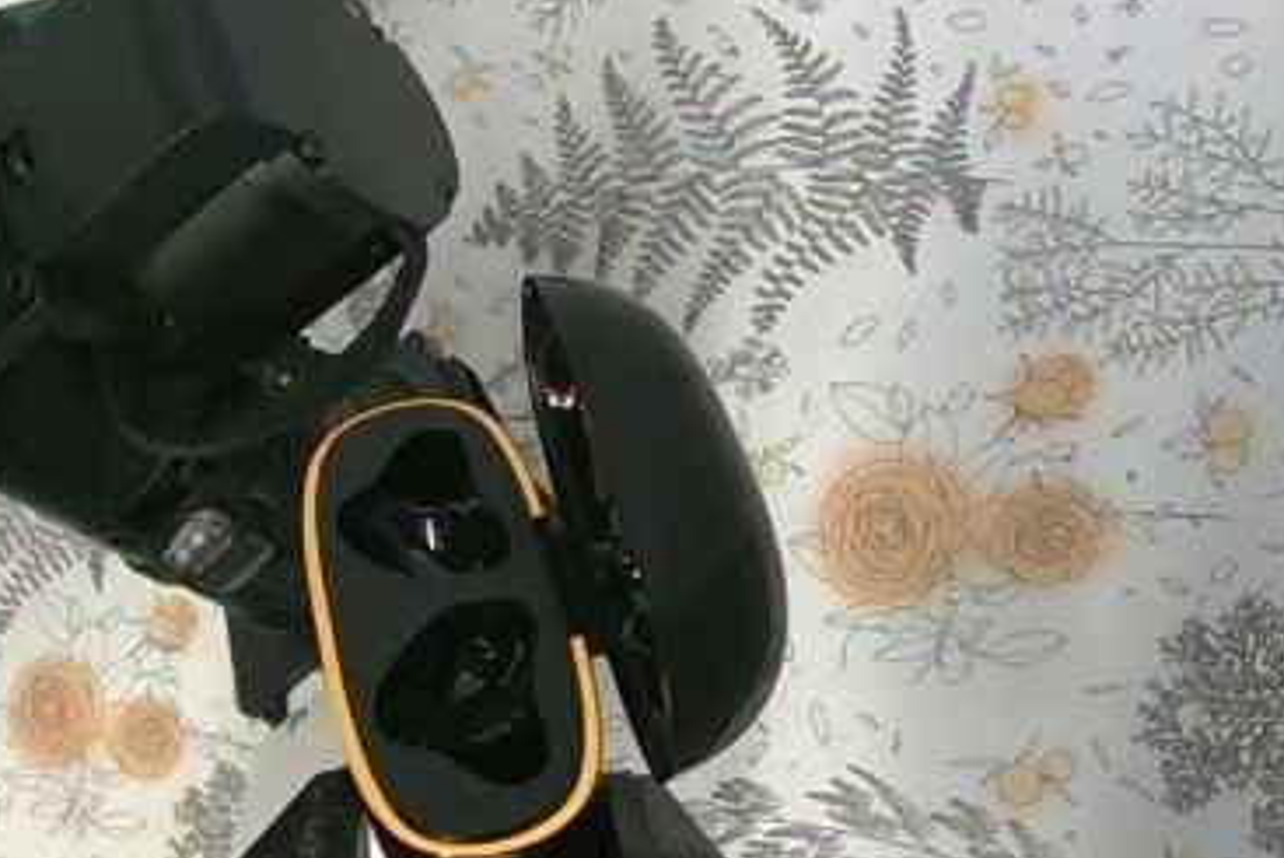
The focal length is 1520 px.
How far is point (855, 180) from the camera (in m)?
0.435
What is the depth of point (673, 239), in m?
0.456
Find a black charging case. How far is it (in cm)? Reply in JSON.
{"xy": [488, 586], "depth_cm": 13.9}
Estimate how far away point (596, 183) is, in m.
0.467
